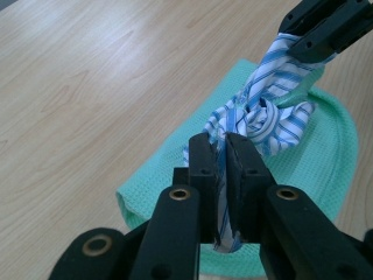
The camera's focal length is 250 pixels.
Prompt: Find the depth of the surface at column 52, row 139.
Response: 0.221 meters

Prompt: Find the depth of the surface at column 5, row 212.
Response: 0.191 meters

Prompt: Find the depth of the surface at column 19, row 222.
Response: 0.187 meters

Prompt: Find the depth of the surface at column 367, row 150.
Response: 0.189 meters

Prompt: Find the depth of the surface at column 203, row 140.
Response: 0.095 meters

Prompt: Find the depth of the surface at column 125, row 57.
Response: 0.267 meters

